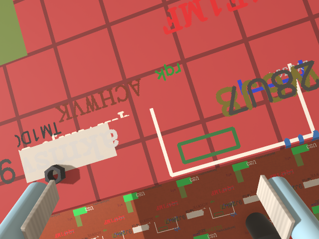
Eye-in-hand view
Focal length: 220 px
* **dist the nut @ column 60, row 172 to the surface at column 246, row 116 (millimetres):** 144
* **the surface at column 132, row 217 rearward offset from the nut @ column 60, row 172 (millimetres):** 797
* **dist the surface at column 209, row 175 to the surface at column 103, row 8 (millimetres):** 859
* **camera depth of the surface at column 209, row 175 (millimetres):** 933
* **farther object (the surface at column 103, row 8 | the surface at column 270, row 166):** surface at column 270, row 166
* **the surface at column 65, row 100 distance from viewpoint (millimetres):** 178
